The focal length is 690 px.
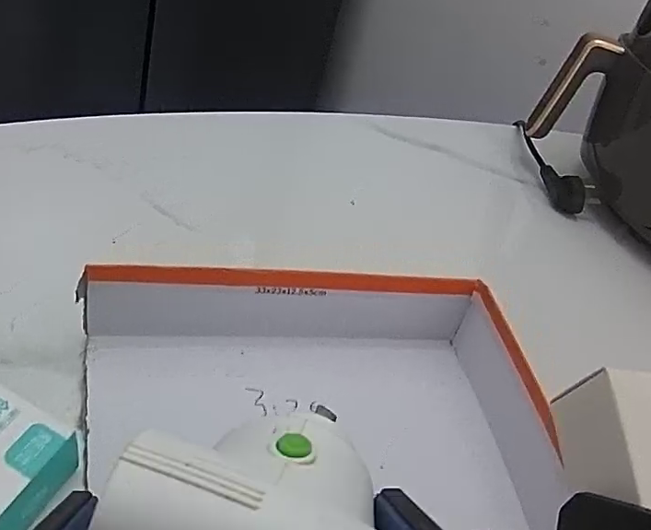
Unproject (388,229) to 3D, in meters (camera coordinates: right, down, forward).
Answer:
(0.047, -0.027, 0.511)

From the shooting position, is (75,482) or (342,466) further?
(75,482)

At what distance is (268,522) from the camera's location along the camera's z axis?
10.8 cm

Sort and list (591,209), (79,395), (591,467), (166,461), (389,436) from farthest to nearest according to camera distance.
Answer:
(591,209) → (389,436) → (79,395) → (591,467) → (166,461)

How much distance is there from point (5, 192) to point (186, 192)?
0.128 m

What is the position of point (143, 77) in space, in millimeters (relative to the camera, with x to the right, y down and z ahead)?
(-358, -385, 1326)

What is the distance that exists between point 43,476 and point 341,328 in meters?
0.191

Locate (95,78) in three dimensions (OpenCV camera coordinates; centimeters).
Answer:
(-44.4, -37.8, 127.8)

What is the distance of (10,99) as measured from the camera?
4.014ft

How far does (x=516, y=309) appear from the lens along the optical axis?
475 mm

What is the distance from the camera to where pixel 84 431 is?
1.018 ft

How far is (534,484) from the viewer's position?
1.089 feet

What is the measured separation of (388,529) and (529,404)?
243 millimetres

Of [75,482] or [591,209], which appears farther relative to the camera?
[591,209]

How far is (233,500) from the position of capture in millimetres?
109

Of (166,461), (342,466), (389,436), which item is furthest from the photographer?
(389,436)

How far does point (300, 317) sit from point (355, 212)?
15.3cm

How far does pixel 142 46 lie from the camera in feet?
4.193

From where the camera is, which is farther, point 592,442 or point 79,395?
point 79,395

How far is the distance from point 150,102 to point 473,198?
0.969 metres

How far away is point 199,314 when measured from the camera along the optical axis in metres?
0.364

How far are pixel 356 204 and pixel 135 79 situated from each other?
3.111 ft

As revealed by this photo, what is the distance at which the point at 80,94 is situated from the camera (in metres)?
1.287
